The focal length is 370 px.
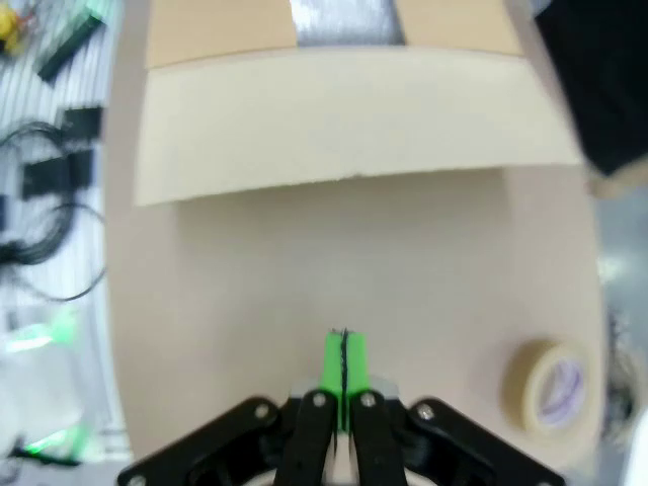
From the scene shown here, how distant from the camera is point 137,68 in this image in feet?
1.12

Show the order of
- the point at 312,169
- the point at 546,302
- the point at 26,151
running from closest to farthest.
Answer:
the point at 312,169 < the point at 546,302 < the point at 26,151

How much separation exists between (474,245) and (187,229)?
0.983 ft

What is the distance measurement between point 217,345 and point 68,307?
0.30 m

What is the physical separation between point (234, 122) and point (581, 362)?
0.43 m

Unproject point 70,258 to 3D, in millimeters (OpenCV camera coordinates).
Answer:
(-381, 8, 454)

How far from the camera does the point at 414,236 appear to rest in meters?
0.37

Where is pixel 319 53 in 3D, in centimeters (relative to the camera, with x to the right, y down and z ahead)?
(-0.5, -15.6, 25.6)

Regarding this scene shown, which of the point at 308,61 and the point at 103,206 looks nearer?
the point at 308,61

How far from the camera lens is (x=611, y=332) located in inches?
57.18

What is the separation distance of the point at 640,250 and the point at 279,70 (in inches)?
88.30

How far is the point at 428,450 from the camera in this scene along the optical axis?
90 mm

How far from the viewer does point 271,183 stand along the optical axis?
0.696 ft

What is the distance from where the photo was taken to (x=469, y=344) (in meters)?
0.37

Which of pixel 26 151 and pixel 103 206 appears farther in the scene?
pixel 26 151

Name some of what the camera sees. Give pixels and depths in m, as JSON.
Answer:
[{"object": "brown tape roll", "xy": [552, 395], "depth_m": 0.374}]

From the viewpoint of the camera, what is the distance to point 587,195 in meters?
0.41

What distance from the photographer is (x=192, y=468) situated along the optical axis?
0.242ft
